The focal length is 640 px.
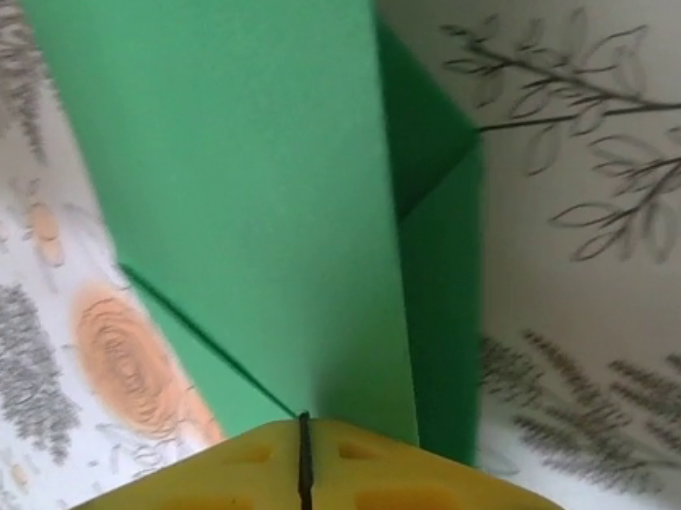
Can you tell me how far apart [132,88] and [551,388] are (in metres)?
0.088

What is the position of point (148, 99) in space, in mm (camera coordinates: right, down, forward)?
(-35, -28, 112)

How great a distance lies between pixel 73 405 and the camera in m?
0.184

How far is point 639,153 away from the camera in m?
0.079

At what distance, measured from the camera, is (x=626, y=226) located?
0.083 meters

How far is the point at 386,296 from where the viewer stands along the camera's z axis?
3.58 inches

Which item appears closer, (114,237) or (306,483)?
(306,483)

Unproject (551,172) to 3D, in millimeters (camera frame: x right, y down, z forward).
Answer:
(28, -11, 86)

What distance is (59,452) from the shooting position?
0.658 feet

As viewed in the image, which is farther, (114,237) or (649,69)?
(114,237)

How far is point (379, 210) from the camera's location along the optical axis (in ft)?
0.282

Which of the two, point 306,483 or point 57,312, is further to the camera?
point 57,312

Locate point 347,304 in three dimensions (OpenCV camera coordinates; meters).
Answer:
(0.001, 0.007, 0.096)

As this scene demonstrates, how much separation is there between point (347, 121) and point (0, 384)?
0.180 m

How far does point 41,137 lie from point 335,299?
94 millimetres

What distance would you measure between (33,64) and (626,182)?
127 millimetres

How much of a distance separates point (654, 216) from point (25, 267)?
6.21 inches

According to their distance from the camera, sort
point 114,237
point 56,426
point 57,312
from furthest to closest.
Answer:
point 56,426
point 57,312
point 114,237

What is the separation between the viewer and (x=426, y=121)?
9.2cm

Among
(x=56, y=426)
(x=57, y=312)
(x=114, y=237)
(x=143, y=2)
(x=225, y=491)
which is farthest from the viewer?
(x=56, y=426)

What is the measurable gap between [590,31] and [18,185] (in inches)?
5.62

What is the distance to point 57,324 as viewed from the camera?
0.173 metres

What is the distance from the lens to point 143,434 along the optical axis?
0.549 feet
